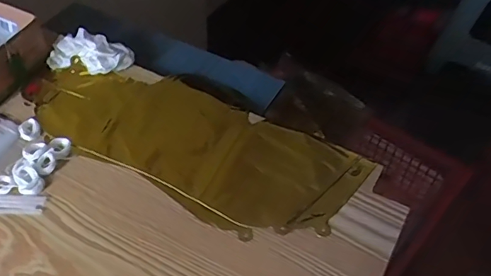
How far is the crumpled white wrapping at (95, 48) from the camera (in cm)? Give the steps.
Edge pixels: (52, 47), (134, 58)
Physical span ≈ 11.6 cm
Span in pixels = √((134 − 52)² + (58 − 47)²) = 83 px
Focal length ≈ 470 px
Depth = focal length × physical span ÷ span in pixels = 470 × 11.6 ÷ 83 = 65.7 cm
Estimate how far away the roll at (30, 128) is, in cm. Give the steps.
Edge pixels: (20, 137), (39, 124)
Physical span ≈ 2.9 cm
Span in pixels = √((39 − 20)² + (137 − 124)²) = 23 px
Depth = focal length × physical span ÷ span in pixels = 470 × 2.9 ÷ 23 = 59.3 cm
